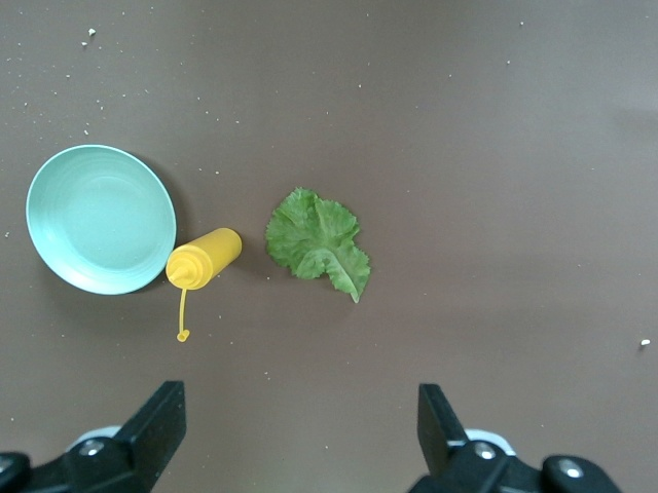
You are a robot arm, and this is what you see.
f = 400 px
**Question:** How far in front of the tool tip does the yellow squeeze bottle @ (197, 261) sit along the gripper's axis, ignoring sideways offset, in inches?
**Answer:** About 9.4 in along the axis.

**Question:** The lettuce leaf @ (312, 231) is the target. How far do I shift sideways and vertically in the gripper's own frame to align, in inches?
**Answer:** Go 0.5 in left and 1.5 in up.

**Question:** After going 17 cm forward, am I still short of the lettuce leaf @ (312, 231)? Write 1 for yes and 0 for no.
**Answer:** 1

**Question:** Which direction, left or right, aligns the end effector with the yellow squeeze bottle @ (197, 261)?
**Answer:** Going by the photo, left.

